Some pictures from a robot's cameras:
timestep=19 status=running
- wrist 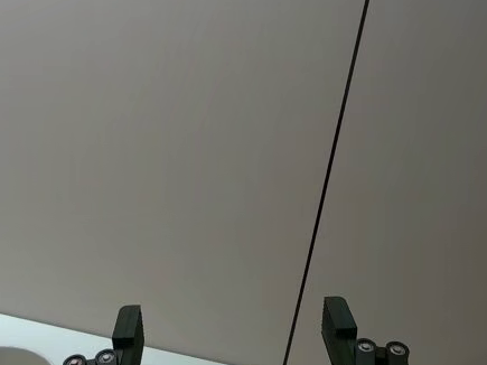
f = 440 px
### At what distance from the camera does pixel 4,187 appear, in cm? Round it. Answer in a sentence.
The camera sees pixel 4,187 at a depth of 53 centimetres.

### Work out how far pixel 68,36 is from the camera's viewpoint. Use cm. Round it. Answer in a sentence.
Pixel 68,36 is at a depth of 48 centimetres.

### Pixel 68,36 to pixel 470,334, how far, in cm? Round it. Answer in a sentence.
Pixel 68,36 and pixel 470,334 sit about 57 centimetres from each other.

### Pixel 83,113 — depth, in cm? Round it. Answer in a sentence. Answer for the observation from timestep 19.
Looking through the camera, pixel 83,113 is about 50 centimetres away.

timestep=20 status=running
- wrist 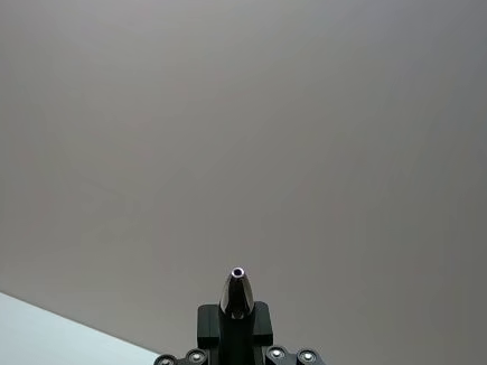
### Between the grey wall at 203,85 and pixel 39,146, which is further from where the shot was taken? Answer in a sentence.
From the camera's viewpoint, the farther of pixel 39,146 and the grey wall at 203,85 is pixel 39,146.

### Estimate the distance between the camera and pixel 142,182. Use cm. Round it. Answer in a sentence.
The z-distance from the camera to pixel 142,182 is 62 centimetres.

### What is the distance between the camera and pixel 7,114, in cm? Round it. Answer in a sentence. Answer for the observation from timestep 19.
Pixel 7,114 lies at roughly 51 centimetres from the camera.

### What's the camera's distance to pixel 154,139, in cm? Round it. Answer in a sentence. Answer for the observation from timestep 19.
The scene depth at pixel 154,139 is 50 centimetres.

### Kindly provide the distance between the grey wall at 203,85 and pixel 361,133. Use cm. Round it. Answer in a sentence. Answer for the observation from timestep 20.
The direct distance between the grey wall at 203,85 and pixel 361,133 works out to 21 centimetres.

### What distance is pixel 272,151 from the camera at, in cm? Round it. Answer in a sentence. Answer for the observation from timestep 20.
The range from the camera to pixel 272,151 is 54 centimetres.

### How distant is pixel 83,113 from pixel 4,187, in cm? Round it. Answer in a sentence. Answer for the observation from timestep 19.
The estimated distance from pixel 83,113 to pixel 4,187 is 14 centimetres.

